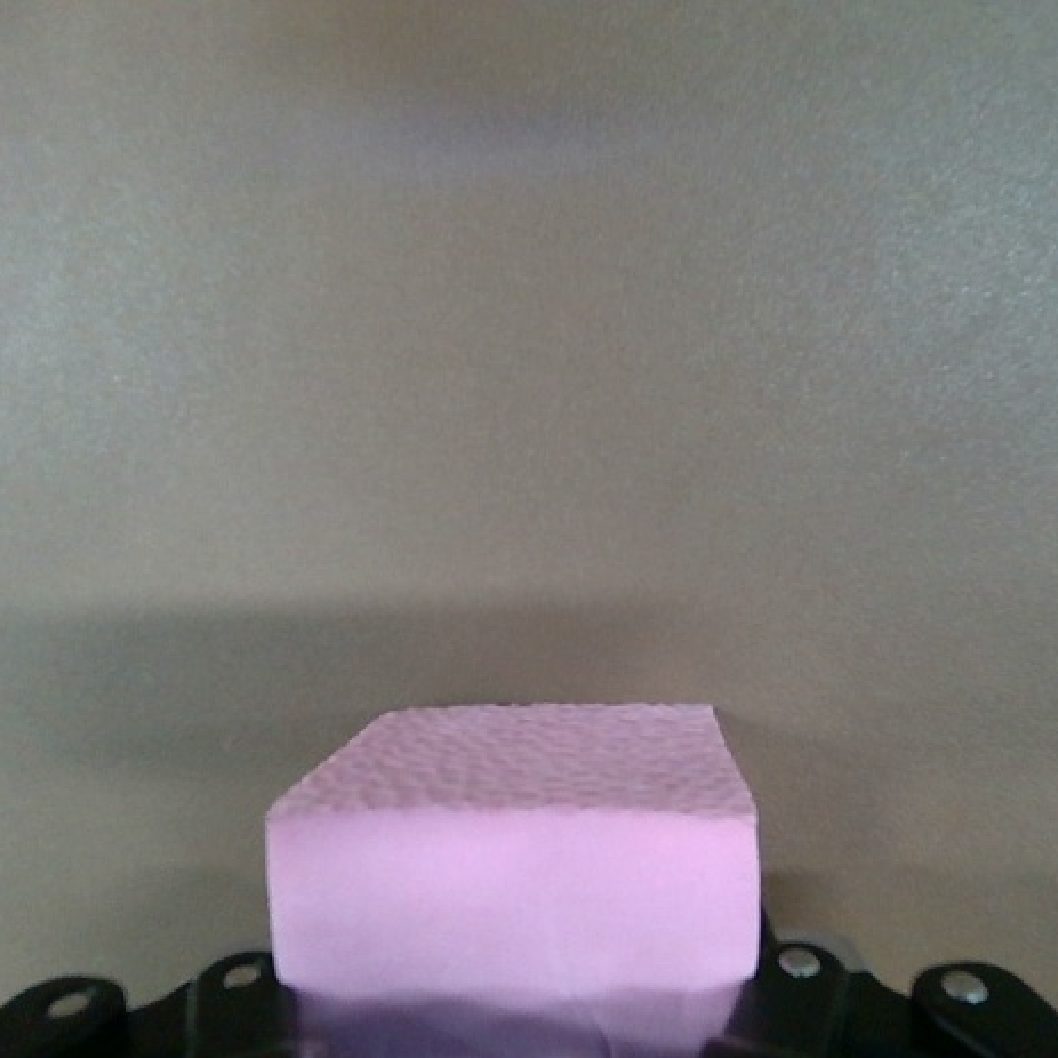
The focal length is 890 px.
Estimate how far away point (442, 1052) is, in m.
0.11
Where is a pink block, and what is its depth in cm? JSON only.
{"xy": [515, 892], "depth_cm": 10.3}
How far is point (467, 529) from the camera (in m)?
0.16
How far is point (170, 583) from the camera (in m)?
0.17
